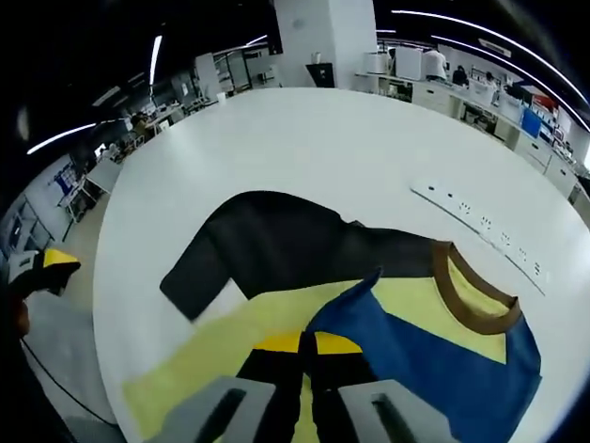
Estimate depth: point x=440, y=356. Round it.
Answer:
I'd say 4 inches.
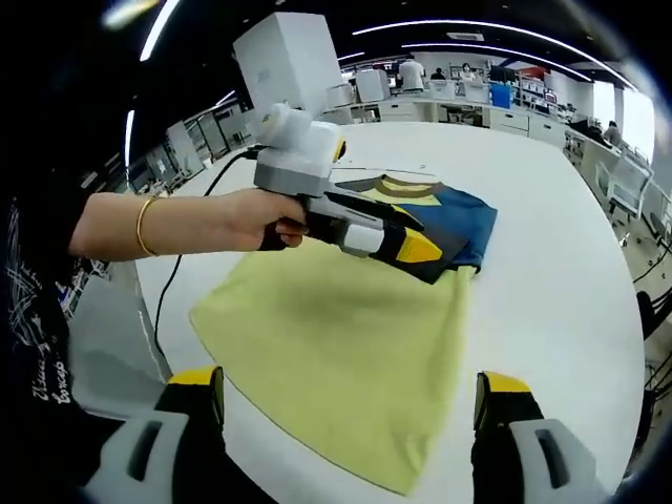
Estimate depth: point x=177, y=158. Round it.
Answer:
I'd say 167 inches.
